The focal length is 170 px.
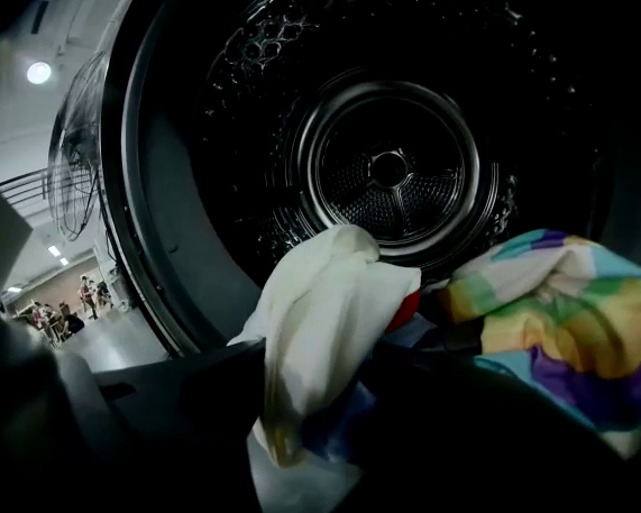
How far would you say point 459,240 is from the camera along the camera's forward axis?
39.3cm

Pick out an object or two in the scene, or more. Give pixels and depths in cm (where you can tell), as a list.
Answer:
- checked cloth [559, 304]
- white cloth [323, 315]
- metal drum [390, 168]: 41.8 cm

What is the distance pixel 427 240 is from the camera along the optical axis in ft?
1.430

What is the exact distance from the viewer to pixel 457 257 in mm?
401

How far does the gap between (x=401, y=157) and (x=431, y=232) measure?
0.725ft

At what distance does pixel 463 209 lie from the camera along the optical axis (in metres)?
0.369

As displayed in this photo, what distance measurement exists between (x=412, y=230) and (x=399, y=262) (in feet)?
0.320

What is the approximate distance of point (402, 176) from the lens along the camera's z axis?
414 mm

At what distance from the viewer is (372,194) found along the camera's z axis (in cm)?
45.7

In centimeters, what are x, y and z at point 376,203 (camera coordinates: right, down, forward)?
(16.0, -15.1, 46.3)

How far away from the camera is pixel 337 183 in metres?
0.468

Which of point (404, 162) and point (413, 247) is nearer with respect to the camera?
point (404, 162)

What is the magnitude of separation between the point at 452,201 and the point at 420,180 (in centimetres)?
10.5

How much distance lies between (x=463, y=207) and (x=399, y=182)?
18.5 centimetres

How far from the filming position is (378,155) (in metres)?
0.414

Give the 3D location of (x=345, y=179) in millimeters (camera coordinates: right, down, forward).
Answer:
(71, -220, 458)
